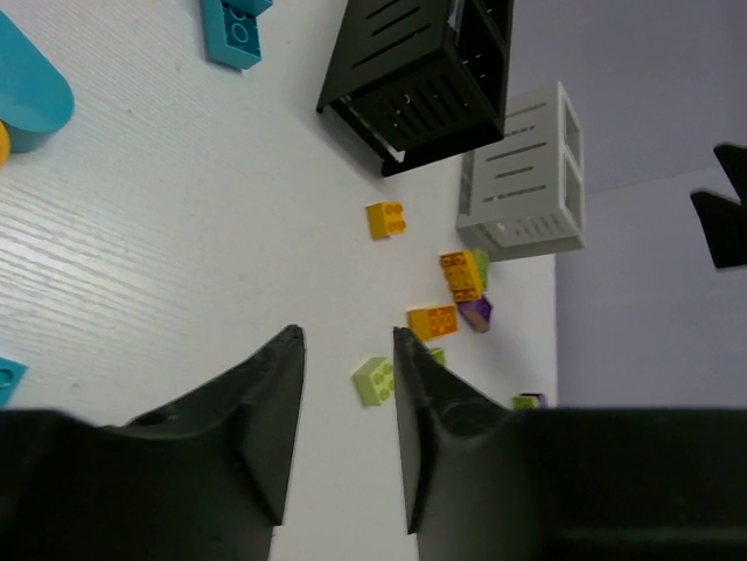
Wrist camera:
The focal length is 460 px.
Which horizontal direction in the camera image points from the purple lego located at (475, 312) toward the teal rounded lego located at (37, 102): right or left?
left
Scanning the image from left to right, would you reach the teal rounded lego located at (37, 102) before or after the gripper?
before
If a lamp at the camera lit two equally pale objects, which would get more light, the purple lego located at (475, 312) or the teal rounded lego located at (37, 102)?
the teal rounded lego
